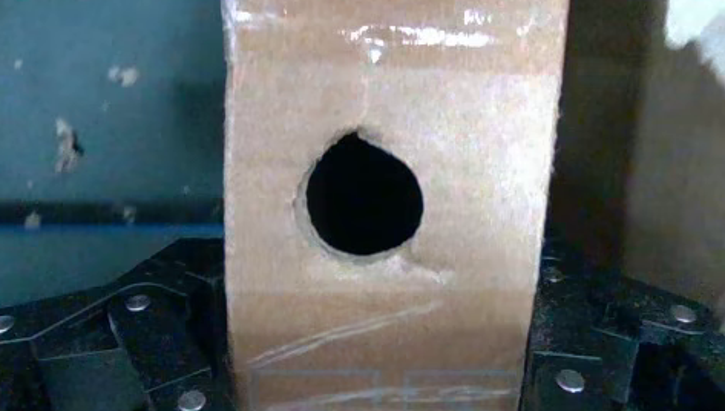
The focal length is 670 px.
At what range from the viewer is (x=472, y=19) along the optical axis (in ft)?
0.308

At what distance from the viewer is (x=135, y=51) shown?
25.9 cm

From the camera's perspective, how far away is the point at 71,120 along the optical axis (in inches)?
10.31

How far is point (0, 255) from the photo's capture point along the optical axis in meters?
0.254

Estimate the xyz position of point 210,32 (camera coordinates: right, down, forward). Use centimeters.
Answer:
(-6.0, -6.9, 26.2)

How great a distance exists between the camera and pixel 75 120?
0.262m

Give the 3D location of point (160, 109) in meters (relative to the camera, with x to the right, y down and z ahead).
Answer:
(-0.082, -0.039, 0.266)

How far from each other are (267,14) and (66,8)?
0.636ft

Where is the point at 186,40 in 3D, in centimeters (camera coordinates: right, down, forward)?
(-7.0, -6.5, 26.1)

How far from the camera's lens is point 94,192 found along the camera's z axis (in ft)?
0.886

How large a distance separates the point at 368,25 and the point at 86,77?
0.655 ft

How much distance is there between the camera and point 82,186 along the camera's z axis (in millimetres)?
269

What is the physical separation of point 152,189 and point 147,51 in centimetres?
5.6

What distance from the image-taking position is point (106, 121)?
26.4cm

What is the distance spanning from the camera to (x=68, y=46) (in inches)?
10.02
